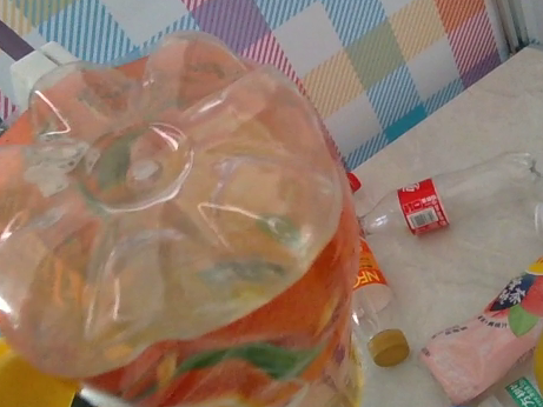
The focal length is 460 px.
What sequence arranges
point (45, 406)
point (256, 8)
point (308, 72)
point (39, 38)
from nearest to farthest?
point (45, 406), point (39, 38), point (256, 8), point (308, 72)

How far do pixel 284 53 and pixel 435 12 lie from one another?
272 millimetres

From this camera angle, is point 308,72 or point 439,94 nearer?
point 308,72

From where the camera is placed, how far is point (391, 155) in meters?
0.732

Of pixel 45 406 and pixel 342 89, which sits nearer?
pixel 45 406

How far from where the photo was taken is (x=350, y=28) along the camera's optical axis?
2.317ft

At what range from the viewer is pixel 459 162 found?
64.3cm

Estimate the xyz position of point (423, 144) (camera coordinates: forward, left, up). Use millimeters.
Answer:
(713, -240, 94)

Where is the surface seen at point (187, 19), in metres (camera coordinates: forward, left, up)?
(0.632, 0.115, 0.256)

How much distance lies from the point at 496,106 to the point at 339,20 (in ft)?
0.904

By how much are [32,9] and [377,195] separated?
1.717 ft

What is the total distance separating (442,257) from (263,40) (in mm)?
397

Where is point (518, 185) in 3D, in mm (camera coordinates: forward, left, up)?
(531, -293, 22)

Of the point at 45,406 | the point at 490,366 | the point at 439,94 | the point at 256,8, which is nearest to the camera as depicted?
the point at 45,406

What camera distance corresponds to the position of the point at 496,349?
1.284 ft

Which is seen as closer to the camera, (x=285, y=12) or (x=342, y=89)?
(x=285, y=12)

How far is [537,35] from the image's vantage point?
2.471 ft

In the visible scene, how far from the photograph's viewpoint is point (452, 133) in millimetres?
692

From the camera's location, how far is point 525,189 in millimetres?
538

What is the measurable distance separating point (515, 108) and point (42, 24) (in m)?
0.663

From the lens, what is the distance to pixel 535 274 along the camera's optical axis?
407 millimetres

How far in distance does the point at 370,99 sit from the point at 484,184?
0.988 ft

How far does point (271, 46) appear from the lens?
0.683 meters
